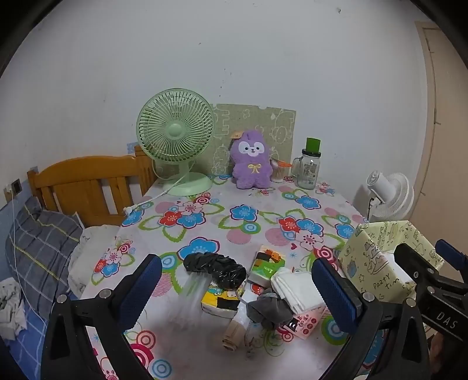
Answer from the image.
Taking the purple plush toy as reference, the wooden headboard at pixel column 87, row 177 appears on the left side in the photo.
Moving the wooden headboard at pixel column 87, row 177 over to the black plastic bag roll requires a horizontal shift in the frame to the right.
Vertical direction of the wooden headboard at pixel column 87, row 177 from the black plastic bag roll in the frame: up
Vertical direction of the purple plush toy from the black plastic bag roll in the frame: up
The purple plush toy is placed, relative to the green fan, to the right in this shot.
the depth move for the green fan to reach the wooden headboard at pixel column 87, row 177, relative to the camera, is farther
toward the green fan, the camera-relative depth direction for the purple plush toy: closer
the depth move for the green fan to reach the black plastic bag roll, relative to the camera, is closer
